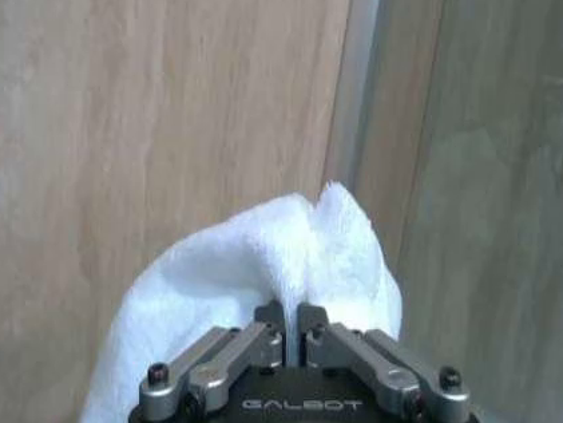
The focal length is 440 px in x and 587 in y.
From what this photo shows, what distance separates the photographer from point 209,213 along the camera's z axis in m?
0.43

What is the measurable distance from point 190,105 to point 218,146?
0.05m

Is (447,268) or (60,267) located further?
(447,268)

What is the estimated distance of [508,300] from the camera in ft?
1.90

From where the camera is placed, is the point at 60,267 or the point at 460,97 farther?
the point at 460,97

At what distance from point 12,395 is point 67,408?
5.1 cm

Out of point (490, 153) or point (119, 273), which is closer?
point (119, 273)

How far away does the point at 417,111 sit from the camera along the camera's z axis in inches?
23.71

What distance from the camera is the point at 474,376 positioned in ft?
1.98

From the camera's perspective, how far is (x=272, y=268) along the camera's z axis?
7.69 inches

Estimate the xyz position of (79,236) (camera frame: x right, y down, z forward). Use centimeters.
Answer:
(-14.6, 1.3, 30.9)

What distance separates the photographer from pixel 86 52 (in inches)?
10.86

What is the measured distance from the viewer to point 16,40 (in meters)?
0.24

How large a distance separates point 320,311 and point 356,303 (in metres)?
0.03

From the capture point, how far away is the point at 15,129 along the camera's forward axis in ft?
0.82

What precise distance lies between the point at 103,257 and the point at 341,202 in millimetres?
204

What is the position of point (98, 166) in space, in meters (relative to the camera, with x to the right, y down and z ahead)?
(-0.132, -0.024, 0.306)

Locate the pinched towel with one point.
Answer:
[276,271]
